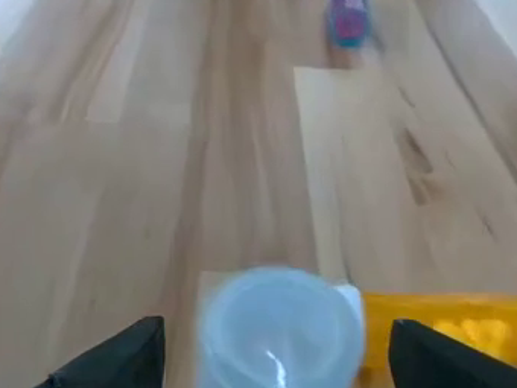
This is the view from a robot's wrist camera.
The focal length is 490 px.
**Question:** Do your fingertips sit left of the bluish bottle? Return a boolean.
**Answer:** true

**Question:** Which vertical direction, in this photo, should the gripper move to close the distance between itself and the bluish bottle?
**Answer:** up

**Question:** Looking at this image, if the gripper moves 0.1 meters forward, will the fingertips travel beyond the bluish bottle? Return a boolean.
**Answer:** false

